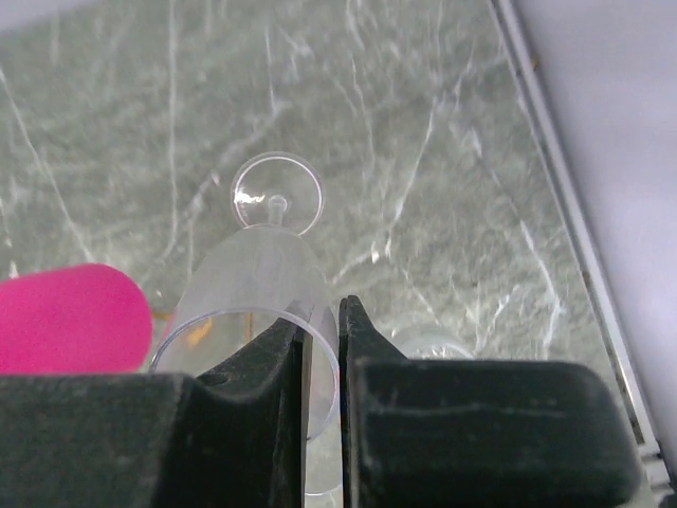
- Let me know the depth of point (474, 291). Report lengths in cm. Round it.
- 43cm
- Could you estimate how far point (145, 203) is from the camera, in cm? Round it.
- 47cm
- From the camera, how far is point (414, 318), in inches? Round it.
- 17in
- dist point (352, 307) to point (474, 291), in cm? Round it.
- 33cm
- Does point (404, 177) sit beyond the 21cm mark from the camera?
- yes
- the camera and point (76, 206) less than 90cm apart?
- yes
